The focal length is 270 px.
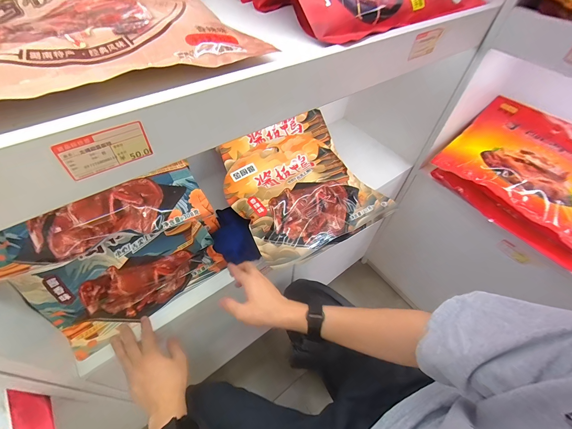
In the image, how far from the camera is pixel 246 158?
0.659 meters

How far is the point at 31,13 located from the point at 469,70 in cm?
74.3

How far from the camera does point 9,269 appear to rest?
15.44 inches

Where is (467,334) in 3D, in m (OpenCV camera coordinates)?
(0.212, 0.140, 0.318)

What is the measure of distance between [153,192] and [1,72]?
26.9 cm

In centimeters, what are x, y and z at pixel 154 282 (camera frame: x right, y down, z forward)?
(-24.7, 12.7, 51.2)

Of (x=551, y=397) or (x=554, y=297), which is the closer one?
(x=551, y=397)

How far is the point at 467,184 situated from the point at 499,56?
12.05 inches

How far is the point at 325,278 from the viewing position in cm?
151.0

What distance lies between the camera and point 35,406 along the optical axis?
39.4cm

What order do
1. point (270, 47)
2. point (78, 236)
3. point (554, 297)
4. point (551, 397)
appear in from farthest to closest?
point (554, 297), point (78, 236), point (270, 47), point (551, 397)

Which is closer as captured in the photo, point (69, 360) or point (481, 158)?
point (69, 360)

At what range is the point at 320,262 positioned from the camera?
4.883 ft

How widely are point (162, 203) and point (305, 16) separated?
1.176 ft

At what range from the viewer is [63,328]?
489 millimetres

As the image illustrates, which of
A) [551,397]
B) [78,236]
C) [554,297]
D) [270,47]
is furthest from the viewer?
[554,297]

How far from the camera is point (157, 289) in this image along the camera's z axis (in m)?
0.550

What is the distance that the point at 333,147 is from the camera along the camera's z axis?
2.480ft

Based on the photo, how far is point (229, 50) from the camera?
0.301 metres

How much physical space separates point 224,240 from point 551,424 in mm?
511

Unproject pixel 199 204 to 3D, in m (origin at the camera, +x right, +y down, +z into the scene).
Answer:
(-0.156, -0.019, 0.493)

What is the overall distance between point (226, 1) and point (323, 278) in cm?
131.4

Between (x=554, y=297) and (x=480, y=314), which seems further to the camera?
(x=554, y=297)
